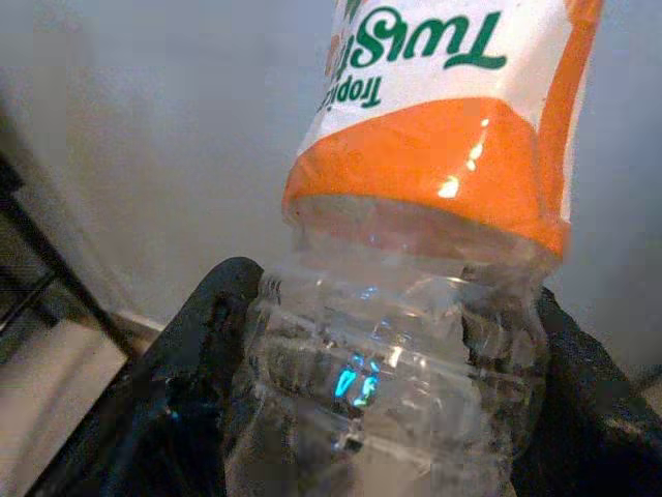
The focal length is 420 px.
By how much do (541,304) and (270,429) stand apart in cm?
5.3

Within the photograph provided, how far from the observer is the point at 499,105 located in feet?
0.211

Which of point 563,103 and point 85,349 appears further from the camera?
point 85,349

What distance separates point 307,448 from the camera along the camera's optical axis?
0.067 metres

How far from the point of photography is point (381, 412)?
65mm

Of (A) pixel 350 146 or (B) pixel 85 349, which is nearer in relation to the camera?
(A) pixel 350 146

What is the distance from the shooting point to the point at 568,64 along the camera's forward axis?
0.069m

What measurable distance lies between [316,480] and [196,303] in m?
0.036

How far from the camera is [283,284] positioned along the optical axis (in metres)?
0.076

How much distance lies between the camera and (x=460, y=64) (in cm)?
6.6

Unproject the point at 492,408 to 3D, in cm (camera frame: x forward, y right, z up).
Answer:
(6.5, 2.5, -2.5)

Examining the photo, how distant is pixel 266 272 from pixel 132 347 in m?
0.828

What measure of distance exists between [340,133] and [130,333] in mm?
822

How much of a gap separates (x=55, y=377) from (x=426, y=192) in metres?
0.922

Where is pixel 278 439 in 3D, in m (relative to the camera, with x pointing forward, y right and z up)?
(0.069, -0.009, -0.032)

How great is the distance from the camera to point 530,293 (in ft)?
0.227

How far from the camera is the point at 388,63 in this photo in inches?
2.87

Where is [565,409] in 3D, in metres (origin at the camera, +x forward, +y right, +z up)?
(0.063, 0.035, -0.024)

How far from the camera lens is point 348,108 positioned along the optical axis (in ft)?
0.248
